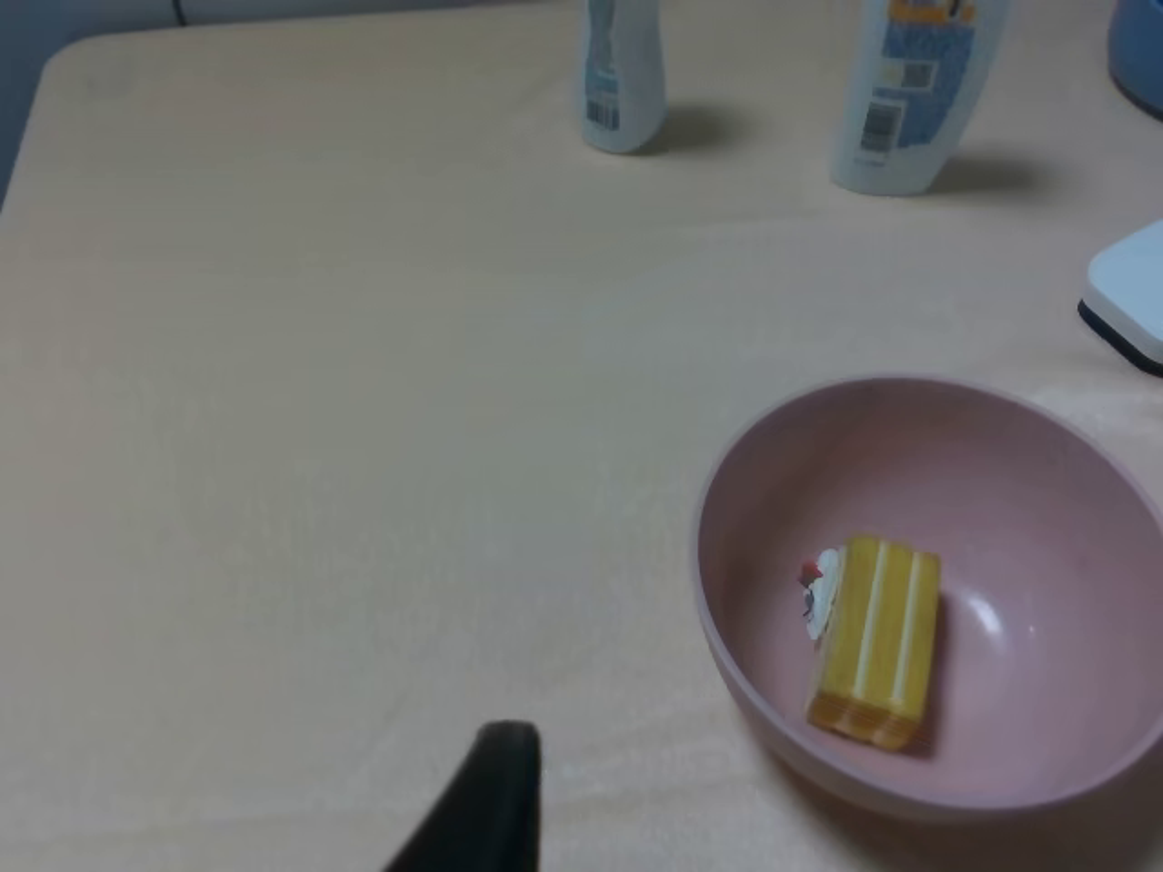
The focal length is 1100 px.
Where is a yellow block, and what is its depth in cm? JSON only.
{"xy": [876, 640], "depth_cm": 37.4}
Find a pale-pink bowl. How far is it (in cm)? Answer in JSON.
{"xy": [727, 525], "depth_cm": 38.7}
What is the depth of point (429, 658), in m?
0.41
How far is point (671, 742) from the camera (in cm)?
39.0
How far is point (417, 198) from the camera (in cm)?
56.8
